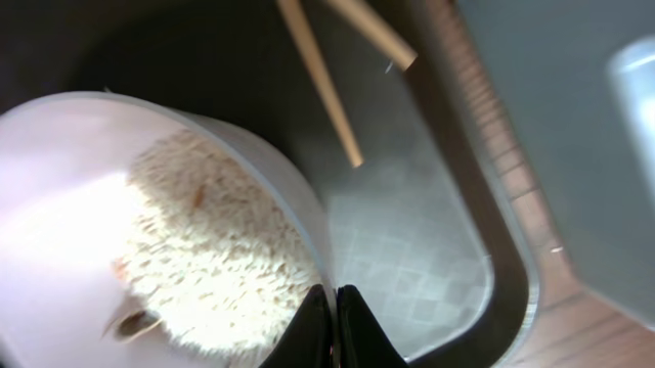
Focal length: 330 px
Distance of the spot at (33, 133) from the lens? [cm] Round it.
10 centimetres
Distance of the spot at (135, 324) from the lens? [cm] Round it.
14 centimetres
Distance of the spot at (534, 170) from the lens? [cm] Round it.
14 centimetres
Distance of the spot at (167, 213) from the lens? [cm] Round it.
13 centimetres
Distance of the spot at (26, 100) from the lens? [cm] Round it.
13 centimetres
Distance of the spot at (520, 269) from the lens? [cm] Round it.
15 centimetres
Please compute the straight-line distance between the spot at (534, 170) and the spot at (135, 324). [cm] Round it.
18 centimetres
